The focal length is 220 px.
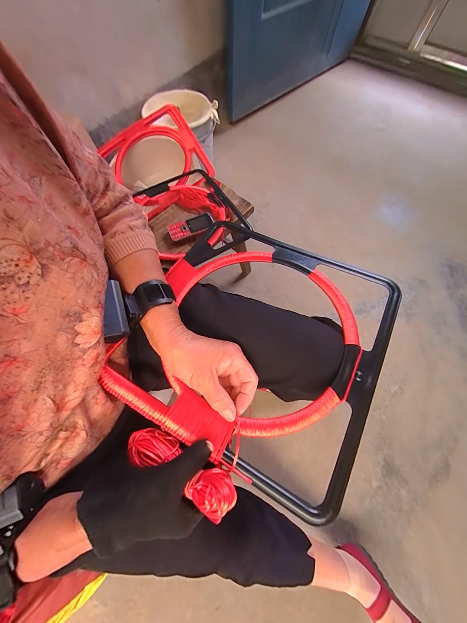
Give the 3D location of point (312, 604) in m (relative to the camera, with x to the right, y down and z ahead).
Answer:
(0.203, 0.753, 0.567)

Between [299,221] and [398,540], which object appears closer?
[398,540]

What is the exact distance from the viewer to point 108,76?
0.831 meters

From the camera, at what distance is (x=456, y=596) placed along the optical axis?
1.928 ft

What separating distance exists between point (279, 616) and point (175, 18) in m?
2.001

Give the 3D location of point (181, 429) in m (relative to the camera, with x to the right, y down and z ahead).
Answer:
(-0.061, 0.138, 0.258)

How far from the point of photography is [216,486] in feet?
0.700

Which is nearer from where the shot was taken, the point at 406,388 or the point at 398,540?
the point at 398,540

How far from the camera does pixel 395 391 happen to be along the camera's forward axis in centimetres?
77.5

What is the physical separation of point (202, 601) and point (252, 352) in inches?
29.41

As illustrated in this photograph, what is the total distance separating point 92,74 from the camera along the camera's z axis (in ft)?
2.574

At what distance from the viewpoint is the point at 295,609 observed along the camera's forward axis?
0.563 m

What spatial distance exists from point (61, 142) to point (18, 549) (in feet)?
1.211

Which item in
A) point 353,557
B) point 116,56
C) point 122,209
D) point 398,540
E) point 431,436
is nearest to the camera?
point 122,209

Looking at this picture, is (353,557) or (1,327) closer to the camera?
(1,327)

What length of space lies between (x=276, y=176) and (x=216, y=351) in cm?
144.8

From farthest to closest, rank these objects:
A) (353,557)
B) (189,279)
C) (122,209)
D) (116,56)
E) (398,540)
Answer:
1. (116,56)
2. (398,540)
3. (353,557)
4. (189,279)
5. (122,209)

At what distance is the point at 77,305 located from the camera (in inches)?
8.03

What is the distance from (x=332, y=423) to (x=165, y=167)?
110.0 cm

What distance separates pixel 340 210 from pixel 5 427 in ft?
4.579

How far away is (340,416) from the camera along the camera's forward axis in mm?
763

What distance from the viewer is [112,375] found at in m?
0.277

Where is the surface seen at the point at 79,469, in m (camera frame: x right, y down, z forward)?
(-0.203, 0.209, 0.292)
